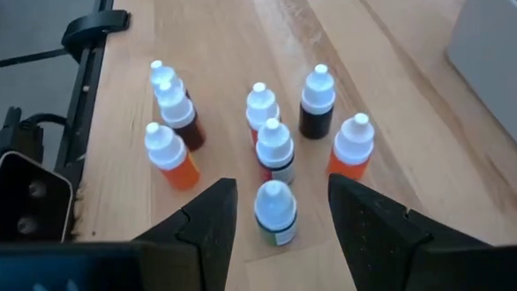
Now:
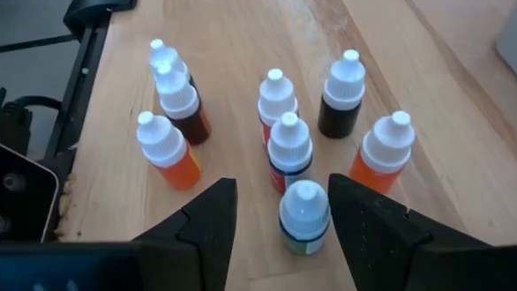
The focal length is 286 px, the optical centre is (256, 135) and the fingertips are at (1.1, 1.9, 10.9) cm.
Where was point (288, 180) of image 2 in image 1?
[275, 175]
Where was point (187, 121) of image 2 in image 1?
[186, 129]
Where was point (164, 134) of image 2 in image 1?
[168, 141]
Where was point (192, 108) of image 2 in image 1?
[189, 117]
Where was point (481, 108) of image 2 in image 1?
[434, 106]
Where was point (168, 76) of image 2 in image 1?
[168, 91]
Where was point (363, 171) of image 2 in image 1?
[337, 164]
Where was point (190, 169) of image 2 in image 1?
[190, 171]
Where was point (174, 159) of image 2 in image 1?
[176, 162]
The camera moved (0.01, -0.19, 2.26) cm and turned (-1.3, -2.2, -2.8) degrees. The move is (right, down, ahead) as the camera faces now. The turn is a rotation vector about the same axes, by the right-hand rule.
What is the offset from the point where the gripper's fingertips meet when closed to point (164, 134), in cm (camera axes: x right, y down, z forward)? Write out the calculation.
Same point in image 1: (168, 141)
Lens distortion: small
With the camera's turn undone = (168, 141) rotated by (1.3, 2.2, 2.8) degrees = (180, 130)
Disparity in x = 180 - 164 = 16 px
Pixels from centre = 180 - 256 = -76 px
Depth = (focal length × move right - pixels from centre × move ahead) / disparity = (286 × 0.01 - (-76) × 2.26) / 16 = (2.86 - (-171.76)) / 16 = 174.62 / 16 = 10.9 cm
Right of the camera = (x - centre x) × depth / focal length = (164 - 256) × 10.9 / 286 = -3.5 cm
Down from the camera = (y - centre y) × depth / focal length = (134 - 135) × 10.9 / 286 = 0.0 cm
Offset = (right, down, depth) - fingertips = (-3.5, 0.0, 10.9) - (1.1, 1.9, 10.9) = (-4.6, -1.9, 0.0) cm
Between the fingers? maybe
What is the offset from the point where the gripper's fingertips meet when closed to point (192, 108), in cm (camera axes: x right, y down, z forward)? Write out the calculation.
Same point in image 1: (189, 117)
Lens distortion: small
With the camera's turn undone = (189, 117) rotated by (1.3, 2.2, 2.8) degrees = (201, 108)
Disparity in x = 201 - 192 = 9 px, too small to triangulate
Estimated depth ≈ 13.6 cm
Right of the camera = (x - centre x) × depth / focal length = (192 - 256) × 13.6 / 286 = -3.0 cm
Down from the camera = (y - centre y) × depth / focal length = (108 - 135) × 13.6 / 286 = -1.3 cm
Offset = (right, down, depth) - fingertips = (-3.0, -1.3, 13.6) - (1.1, 1.9, 10.9) = (-4.1, -3.2, 2.7) cm
Between the fingers? no
